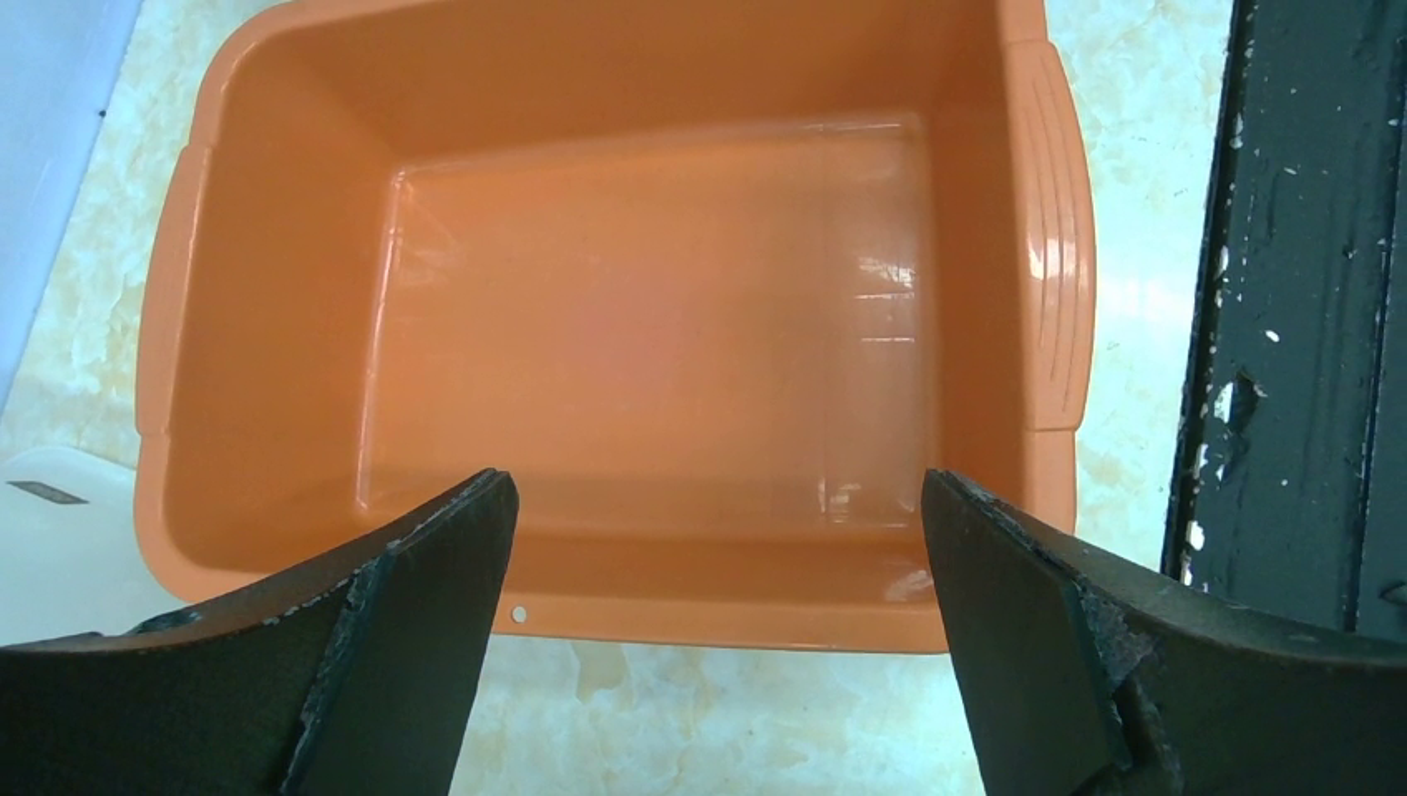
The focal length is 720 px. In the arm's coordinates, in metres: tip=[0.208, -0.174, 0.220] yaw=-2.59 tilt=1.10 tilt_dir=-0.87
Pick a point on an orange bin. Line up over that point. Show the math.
Orange bin: at (647, 252)
Spot straight below the gripper: (831, 524)
Error right in the image ≈ -0.094 m
Error up in the image ≈ 0.145 m
Image right, in the arm's axes = (cos(yaw), sin(yaw)) = (cos(-2.59), sin(-2.59)) = (-0.852, -0.524)
Image up, in the arm's axes = (-sin(yaw), cos(yaw)) = (0.524, -0.852)
Move = error right × image right + error up × image up = -0.094 × (-0.852, -0.524) + 0.145 × (0.524, -0.852) = (0.156, -0.074) m
Goal = tip + move = (0.208, -0.174) + (0.156, -0.074) = (0.364, -0.248) m
Distance to move = √(0.156² + (-0.074)²) = 0.173 m
Already lined up (within 0.02 m)? 0.173 ≥ 0.02, so no
